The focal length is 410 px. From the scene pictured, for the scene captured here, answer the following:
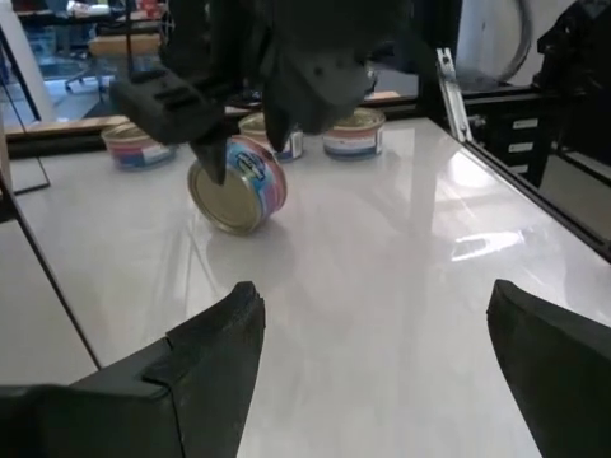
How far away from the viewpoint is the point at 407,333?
276 millimetres

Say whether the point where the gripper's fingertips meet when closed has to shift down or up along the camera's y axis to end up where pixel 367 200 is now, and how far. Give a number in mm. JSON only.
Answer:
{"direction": "up", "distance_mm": 51}

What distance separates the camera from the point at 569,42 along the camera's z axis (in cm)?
62.0

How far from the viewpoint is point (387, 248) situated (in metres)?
0.36

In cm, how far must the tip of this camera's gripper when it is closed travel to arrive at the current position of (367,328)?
18.4

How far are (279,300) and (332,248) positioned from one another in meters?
0.08

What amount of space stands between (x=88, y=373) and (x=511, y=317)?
10.63 inches

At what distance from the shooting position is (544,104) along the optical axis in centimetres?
66.3

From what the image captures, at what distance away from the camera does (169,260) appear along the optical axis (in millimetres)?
372

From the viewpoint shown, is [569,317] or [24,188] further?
[24,188]

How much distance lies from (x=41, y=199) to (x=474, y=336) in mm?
486

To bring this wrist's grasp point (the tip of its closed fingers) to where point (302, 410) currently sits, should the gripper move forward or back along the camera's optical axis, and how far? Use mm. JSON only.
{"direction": "forward", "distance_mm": 126}

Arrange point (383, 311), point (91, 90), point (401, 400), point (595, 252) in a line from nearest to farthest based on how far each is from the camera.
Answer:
1. point (401, 400)
2. point (383, 311)
3. point (595, 252)
4. point (91, 90)

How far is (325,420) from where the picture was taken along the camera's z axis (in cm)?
22.8

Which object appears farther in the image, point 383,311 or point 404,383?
point 383,311

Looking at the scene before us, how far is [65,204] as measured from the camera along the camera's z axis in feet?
1.57

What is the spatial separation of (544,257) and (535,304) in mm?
294

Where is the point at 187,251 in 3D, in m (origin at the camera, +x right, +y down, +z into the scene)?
(-0.106, 0.020, 0.382)

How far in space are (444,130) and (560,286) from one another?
0.36 meters

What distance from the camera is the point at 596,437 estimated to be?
6.4 centimetres

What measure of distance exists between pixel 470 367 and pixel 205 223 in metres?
0.28

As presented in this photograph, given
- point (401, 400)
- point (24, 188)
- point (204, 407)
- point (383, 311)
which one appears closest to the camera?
point (204, 407)

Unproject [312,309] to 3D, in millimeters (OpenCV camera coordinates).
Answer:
(6, 60, 305)

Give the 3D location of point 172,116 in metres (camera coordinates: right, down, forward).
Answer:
(-0.072, -0.062, 0.232)

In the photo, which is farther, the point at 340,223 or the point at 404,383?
the point at 340,223

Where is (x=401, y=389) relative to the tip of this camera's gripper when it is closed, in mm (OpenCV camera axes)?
(38, 75, 131)

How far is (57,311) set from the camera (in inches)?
12.83
